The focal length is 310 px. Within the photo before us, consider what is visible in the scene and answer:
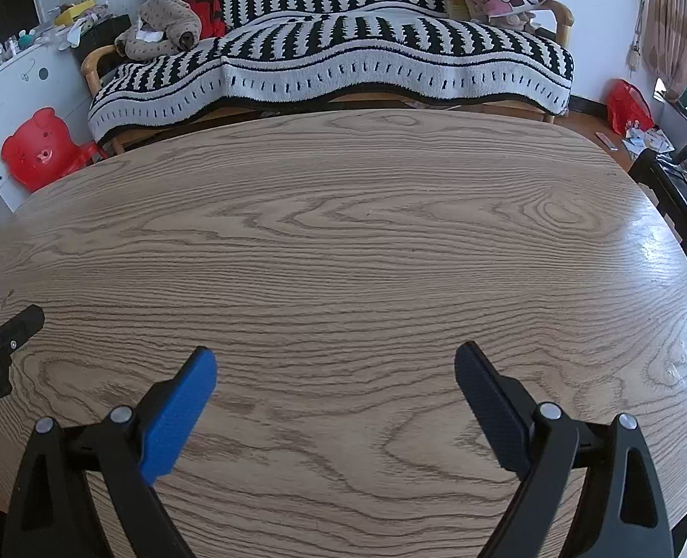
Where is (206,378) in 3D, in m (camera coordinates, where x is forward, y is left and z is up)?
(0.100, 0.048, -0.036)

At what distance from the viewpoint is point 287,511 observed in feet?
0.45

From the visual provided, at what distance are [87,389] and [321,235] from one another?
24.0 centimetres

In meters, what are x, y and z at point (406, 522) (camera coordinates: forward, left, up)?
(0.129, -0.035, -0.133)

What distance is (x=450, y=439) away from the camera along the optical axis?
155 millimetres

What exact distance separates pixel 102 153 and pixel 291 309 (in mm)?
1194

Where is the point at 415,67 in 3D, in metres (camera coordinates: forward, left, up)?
(0.673, -0.193, 0.554)

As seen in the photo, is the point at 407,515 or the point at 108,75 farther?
the point at 108,75

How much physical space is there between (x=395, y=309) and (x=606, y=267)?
8.03 inches

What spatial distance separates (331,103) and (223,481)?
2.901 ft

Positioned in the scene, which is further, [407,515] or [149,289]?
[149,289]

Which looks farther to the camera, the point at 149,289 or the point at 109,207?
the point at 109,207

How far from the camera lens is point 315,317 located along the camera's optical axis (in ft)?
0.68

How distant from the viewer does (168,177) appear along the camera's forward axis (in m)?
0.33

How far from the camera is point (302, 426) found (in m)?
0.17

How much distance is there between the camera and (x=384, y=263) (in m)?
0.23

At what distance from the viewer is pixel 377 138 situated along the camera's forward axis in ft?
1.09

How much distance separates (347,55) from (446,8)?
64.2 cm

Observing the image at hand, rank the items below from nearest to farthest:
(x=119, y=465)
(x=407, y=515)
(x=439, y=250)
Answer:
(x=119, y=465) → (x=407, y=515) → (x=439, y=250)

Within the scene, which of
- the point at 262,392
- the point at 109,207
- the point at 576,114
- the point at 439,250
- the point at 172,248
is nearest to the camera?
the point at 262,392

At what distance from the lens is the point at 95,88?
28.03 inches

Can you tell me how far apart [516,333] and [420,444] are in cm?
9.8

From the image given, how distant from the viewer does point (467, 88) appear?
69.4cm
